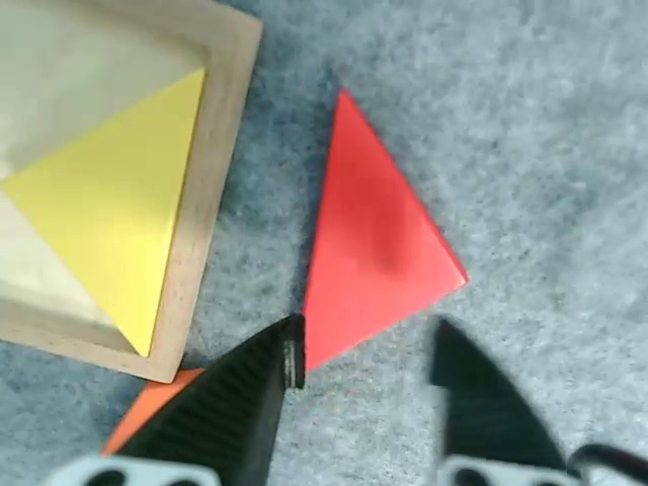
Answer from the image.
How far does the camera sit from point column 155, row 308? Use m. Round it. About 0.15 metres.
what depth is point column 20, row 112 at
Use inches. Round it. About 5 inches.
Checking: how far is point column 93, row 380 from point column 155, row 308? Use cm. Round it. About 5 centimetres.
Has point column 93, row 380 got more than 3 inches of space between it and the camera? Yes.
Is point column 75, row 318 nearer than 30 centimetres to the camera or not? Yes.
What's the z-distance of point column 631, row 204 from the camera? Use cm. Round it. About 14 centimetres.
